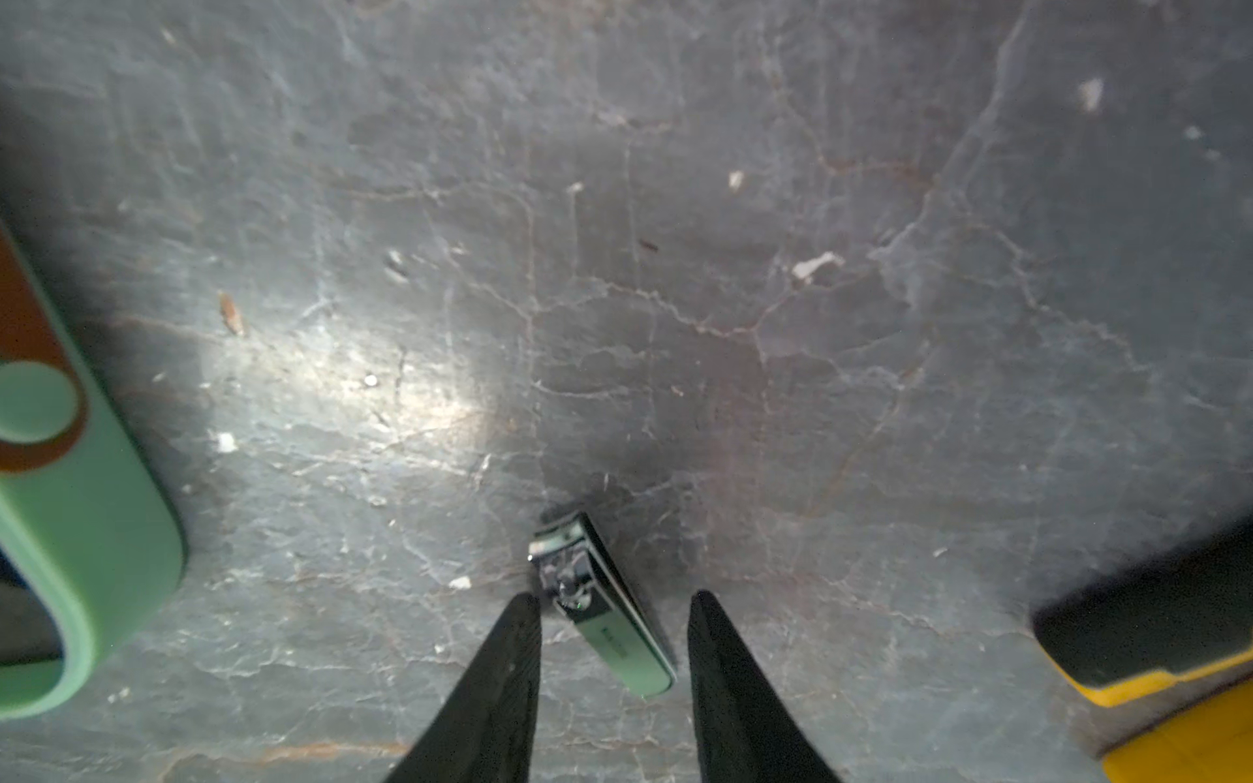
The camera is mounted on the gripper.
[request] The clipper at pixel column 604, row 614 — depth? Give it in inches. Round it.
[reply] Looks like 4 in.
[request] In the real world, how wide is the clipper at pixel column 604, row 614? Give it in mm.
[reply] roughly 13 mm
